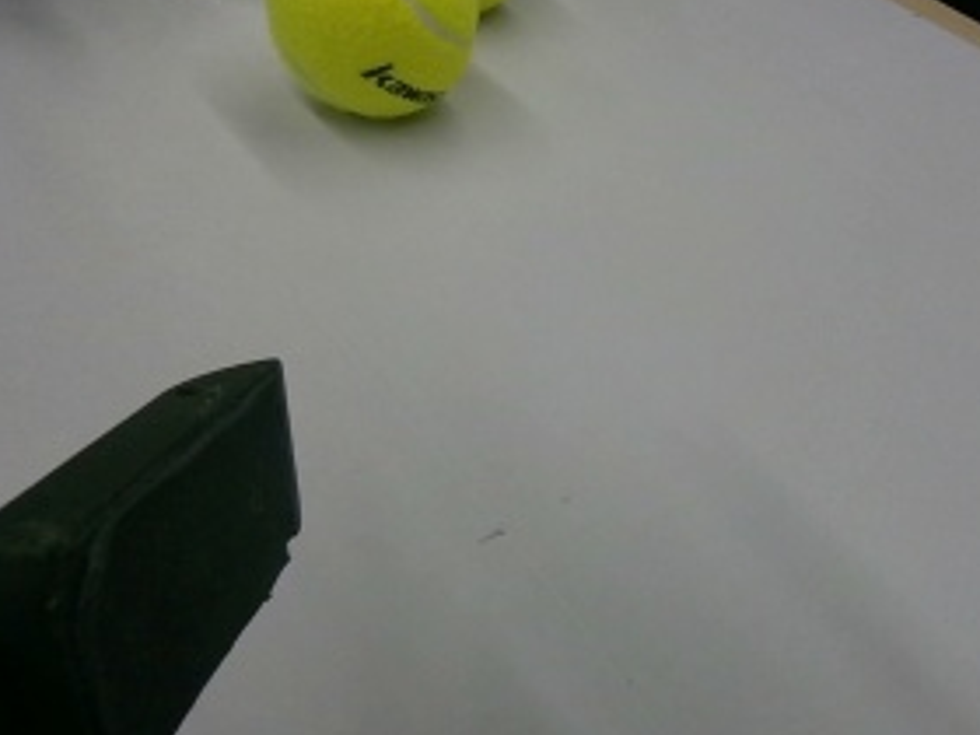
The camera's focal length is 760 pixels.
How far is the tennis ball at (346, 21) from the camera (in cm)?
22.8
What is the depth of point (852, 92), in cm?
34.6
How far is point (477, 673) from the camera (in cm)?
15.1
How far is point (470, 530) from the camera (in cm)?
17.1
